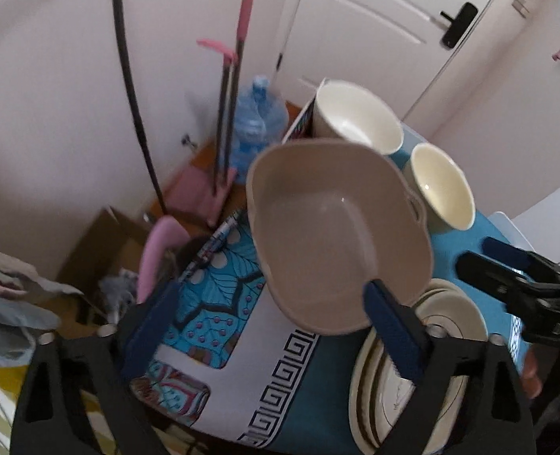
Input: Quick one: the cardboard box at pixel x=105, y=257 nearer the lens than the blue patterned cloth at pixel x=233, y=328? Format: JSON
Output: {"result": false}
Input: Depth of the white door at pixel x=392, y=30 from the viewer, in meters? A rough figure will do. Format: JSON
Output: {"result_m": 0.72}
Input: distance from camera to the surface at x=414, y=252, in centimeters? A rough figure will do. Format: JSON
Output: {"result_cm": 18}
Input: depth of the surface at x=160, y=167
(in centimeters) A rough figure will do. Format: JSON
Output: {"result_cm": 83}
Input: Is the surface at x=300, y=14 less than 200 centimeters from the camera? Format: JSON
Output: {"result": true}
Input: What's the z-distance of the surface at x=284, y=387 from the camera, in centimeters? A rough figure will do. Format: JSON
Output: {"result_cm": 17}
